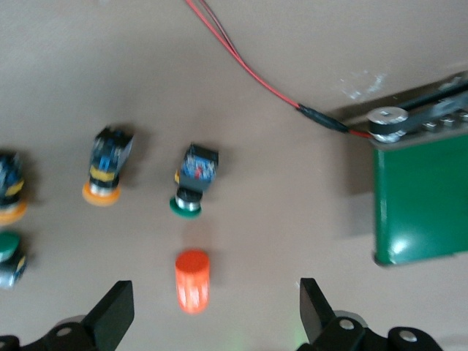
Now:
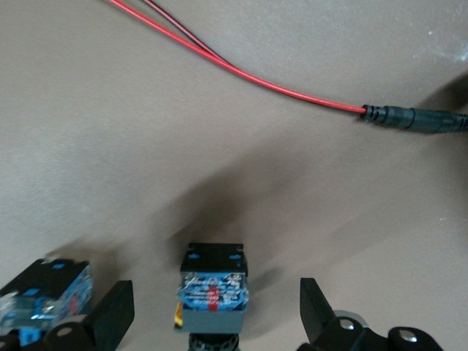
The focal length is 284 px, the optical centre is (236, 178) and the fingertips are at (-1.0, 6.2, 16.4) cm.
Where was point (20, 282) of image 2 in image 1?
[103, 135]
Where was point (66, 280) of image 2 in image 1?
[125, 142]
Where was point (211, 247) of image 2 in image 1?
[202, 148]
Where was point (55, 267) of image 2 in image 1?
[116, 135]
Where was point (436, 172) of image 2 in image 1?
[324, 147]
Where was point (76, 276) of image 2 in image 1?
[128, 141]
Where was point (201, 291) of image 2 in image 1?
[194, 167]
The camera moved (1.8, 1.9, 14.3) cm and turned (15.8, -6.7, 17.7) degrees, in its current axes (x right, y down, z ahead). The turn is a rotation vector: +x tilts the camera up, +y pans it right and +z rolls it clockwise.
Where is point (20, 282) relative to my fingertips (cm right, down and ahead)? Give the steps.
Same point in image 1: (103, 135)
Lens distortion: small
Corrected for the turn = (103, 135) rotated by (-15.8, 6.7, -17.7) degrees = (145, 249)
Disparity in x = 145 − 20 = 125 px
Pixels from centre = 145 − 236 = -91 px
Depth = (focal length × move right − pixels from centre × move ahead) ÷ disparity = (284 × 1.8 − (-91) × 14.3) ÷ 125 = (511.2 − (-1301.3)) ÷ 125 = 1812.5 ÷ 125 = 14.5 cm
Right of the camera = (x − centre x) × depth ÷ focal length = (20 − 236) × 14.5 ÷ 284 = -11.0 cm
Down from the camera = (y − centre y) × depth ÷ focal length = (282 − 178) × 14.5 ÷ 284 = 5.3 cm
Offset = (right, down, depth) − fingertips = (-11.0, 5.3, 14.5) − (-1.0, 6.2, 16.4) = (-10.0, -0.9, -1.9) cm
Between the fingers? no
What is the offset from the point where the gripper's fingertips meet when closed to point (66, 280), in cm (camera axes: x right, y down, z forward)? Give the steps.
Same point in image 1: (125, 142)
Lens distortion: small
Corrected for the turn = (125, 142) rotated by (-15.8, 6.7, -17.7) degrees = (166, 249)
Disparity in x = 166 − 66 = 100 px
Pixels from centre = 166 − 236 = -70 px
Depth = (focal length × move right − pixels from centre × move ahead) ÷ disparity = (284 × 1.8 − (-70) × 14.3) ÷ 100 = (511.2 − (-1001)) ÷ 100 = 1512.2 ÷ 100 = 15.1 cm
Right of the camera = (x − centre x) × depth ÷ focal length = (66 − 236) × 15.1 ÷ 284 = -9.0 cm
Down from the camera = (y − centre y) × depth ÷ focal length = (280 − 178) × 15.1 ÷ 284 = 5.4 cm
Offset = (right, down, depth) − fingertips = (-9.0, 5.4, 15.1) − (-1.0, 6.2, 16.4) = (-8.0, -0.8, -1.3) cm
Between the fingers? no
